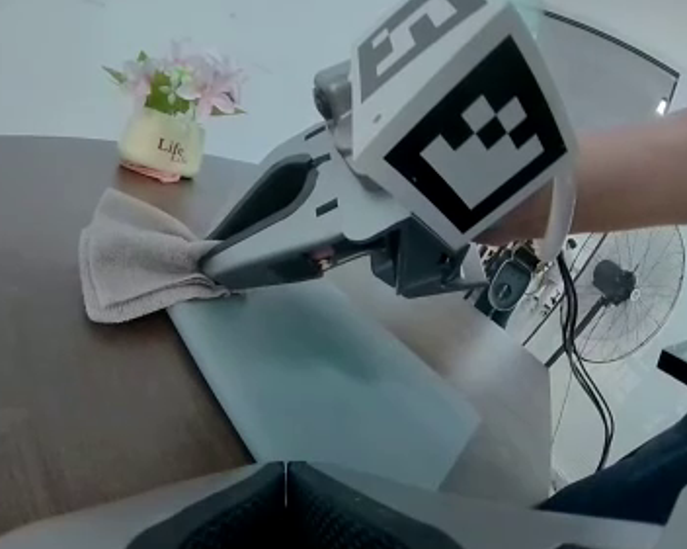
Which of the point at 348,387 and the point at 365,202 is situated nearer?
the point at 365,202

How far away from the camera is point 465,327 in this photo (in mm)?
365

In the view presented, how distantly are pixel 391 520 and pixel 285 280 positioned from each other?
5.09 inches

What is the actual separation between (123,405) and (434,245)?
0.510 ft

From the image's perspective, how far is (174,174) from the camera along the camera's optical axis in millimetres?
381

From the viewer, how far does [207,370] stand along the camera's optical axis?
0.428ft

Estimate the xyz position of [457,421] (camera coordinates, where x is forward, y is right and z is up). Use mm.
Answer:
(183, 80, -96)

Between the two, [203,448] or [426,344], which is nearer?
[203,448]

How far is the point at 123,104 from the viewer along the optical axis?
45.8 centimetres

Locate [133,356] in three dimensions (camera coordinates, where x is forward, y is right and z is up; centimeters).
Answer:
(12.1, -10.5, -3.9)

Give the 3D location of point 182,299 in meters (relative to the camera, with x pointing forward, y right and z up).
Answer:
(0.158, -0.095, -0.013)

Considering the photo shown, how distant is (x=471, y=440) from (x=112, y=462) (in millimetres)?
208

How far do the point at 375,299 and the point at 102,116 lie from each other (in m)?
0.614

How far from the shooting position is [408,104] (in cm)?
8.0

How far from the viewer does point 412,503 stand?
7.0 centimetres

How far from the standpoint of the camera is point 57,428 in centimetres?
7.2

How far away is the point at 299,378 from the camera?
0.479 ft

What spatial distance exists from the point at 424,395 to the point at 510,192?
136 millimetres

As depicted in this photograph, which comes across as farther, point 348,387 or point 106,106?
point 106,106

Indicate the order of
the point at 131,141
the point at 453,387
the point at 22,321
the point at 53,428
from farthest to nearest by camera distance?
the point at 131,141 → the point at 453,387 → the point at 22,321 → the point at 53,428

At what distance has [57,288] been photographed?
0.424 ft

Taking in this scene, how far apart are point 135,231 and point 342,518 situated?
171 mm

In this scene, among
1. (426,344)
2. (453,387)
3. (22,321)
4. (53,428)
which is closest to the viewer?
(53,428)
